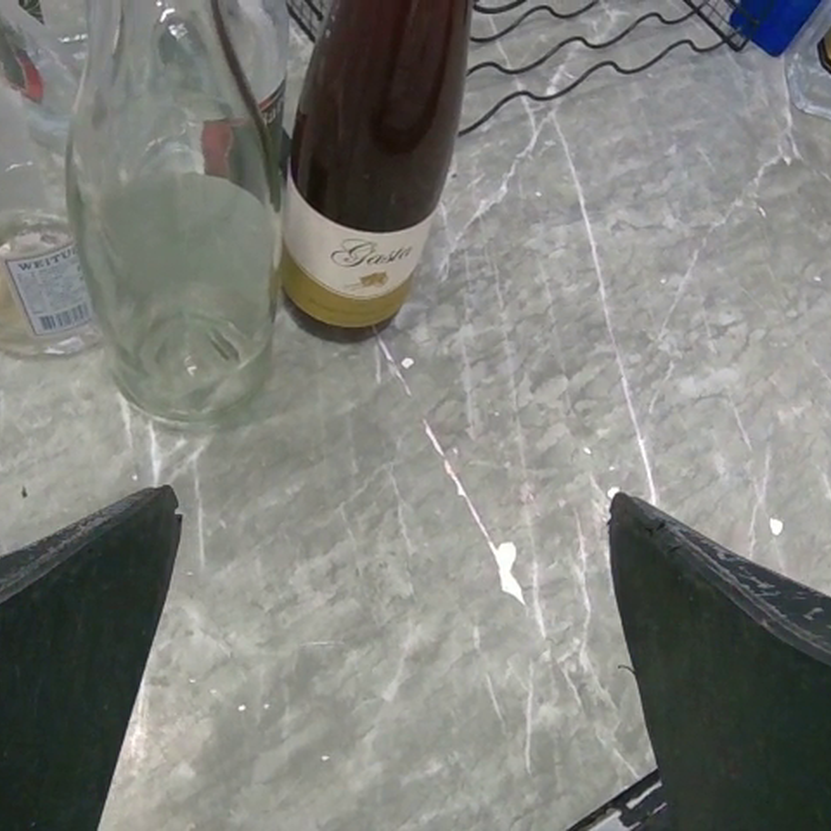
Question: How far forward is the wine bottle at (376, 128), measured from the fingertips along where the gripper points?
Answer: 21 centimeters.

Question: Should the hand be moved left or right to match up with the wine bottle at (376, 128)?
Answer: Left.

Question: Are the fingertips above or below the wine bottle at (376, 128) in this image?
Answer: Below.

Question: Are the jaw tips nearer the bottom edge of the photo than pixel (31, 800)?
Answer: No.

